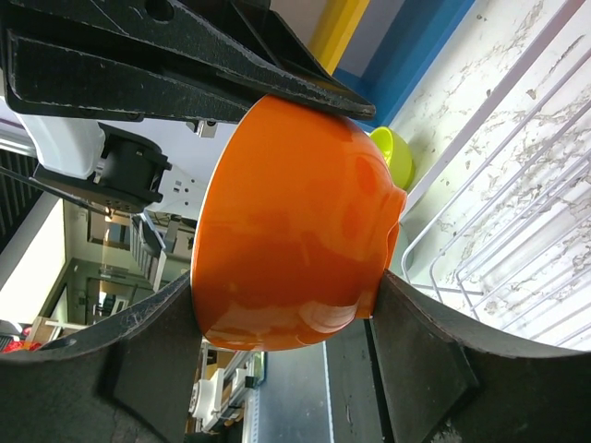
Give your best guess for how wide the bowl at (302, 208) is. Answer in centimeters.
Approximately 6.8 centimeters.
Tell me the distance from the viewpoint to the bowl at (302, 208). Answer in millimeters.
About 114 millimeters from the camera.
